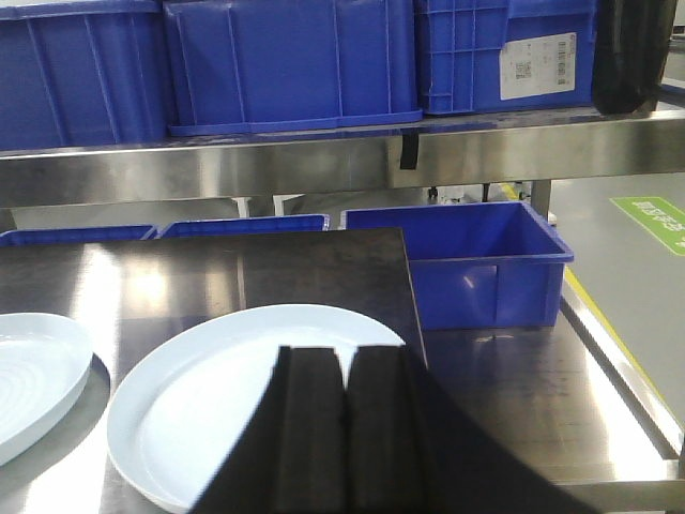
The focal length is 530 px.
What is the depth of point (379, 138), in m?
0.562
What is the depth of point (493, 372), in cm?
103.9
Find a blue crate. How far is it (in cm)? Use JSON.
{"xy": [486, 261], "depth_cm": 108.1}
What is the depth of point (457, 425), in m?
0.087
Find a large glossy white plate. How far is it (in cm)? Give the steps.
Location: (182, 409)
Endpoints: (119, 470), (329, 307)
Size in the image = √((329 − 119)² + (470 − 307)²) = 266 px
True size ≈ 18.0 cm
Distance = focal length × true size / size in the image = 530 × 18.0 / 266 = 35.9 cm
